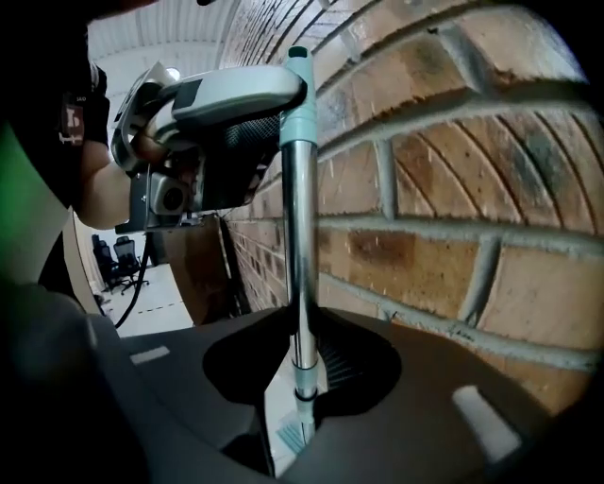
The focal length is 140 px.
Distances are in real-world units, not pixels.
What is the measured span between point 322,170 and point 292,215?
6.2 cm

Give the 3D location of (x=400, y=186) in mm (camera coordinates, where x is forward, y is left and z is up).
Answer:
(72, -56, 31)

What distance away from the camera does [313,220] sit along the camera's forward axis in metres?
0.093

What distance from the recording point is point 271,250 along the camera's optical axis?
10.76 inches

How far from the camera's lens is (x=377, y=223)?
89 millimetres

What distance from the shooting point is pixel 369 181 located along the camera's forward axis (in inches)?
3.47

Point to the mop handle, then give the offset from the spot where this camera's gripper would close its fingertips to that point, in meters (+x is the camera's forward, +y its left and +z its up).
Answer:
(300, 236), offset (-0.015, -0.004, 0.055)

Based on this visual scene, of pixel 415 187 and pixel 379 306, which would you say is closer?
pixel 415 187

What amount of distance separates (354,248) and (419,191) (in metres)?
0.061

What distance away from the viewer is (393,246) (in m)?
0.082

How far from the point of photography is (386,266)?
0.088 m

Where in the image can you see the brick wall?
(454, 189)

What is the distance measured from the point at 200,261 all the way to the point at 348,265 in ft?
3.424

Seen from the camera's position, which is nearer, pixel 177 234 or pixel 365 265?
pixel 365 265

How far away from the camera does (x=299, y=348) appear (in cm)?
9.8

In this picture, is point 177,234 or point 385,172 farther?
point 177,234

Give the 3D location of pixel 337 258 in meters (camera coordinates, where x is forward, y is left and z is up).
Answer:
(0.127, -0.030, -0.017)

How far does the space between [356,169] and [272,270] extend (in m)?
0.253

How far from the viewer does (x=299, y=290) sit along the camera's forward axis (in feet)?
0.308
